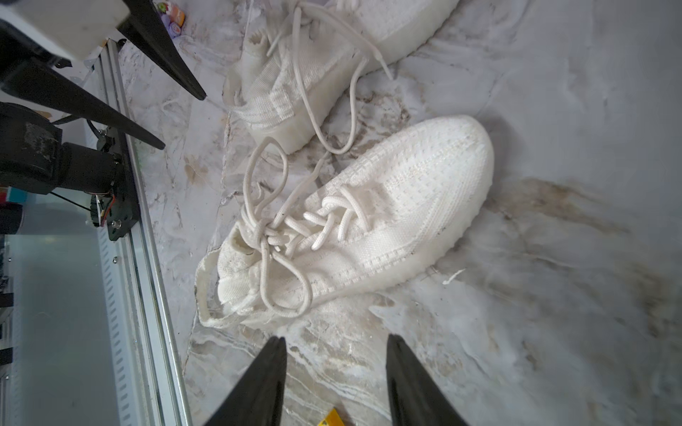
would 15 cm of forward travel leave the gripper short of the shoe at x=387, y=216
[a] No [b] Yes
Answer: a
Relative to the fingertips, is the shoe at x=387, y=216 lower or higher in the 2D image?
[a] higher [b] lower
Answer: a
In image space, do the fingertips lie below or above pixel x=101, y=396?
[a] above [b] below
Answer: a
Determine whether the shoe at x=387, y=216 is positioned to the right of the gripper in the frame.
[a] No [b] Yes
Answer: b
